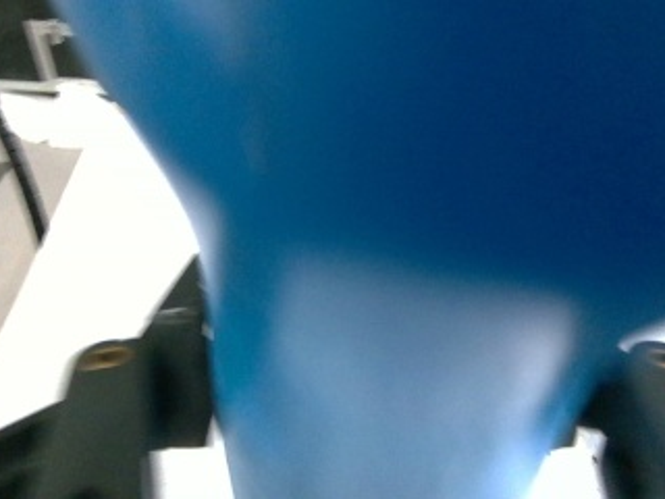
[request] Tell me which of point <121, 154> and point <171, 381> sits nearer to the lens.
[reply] point <171, 381>
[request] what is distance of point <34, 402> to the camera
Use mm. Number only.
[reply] 205
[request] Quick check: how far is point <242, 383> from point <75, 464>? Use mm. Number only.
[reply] 24
